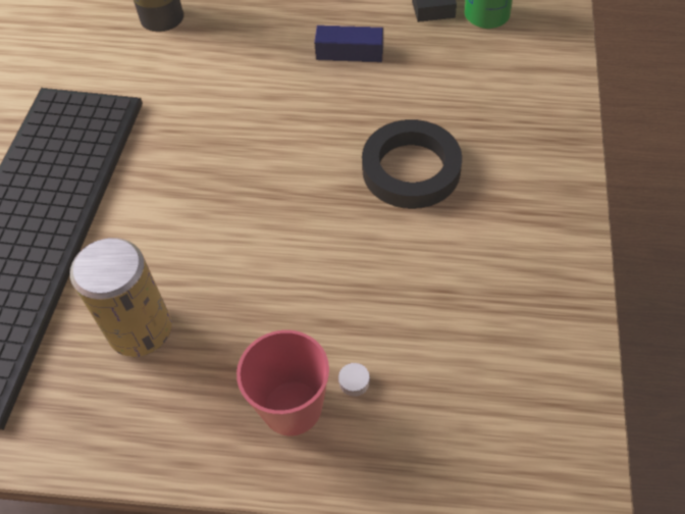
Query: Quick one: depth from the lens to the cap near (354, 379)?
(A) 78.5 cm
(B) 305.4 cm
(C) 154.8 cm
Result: (A)
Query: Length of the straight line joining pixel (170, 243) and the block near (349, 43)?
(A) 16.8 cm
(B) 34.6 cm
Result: (B)
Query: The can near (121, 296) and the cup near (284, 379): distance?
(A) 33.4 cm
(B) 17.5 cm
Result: (B)
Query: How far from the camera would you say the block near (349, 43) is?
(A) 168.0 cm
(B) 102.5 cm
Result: (B)
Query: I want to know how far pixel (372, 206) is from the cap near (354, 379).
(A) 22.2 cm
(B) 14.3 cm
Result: (A)
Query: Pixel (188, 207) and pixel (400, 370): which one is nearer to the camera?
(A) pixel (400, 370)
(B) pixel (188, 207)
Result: (A)
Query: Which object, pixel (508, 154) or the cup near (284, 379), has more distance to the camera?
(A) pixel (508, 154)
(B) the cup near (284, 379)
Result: (A)
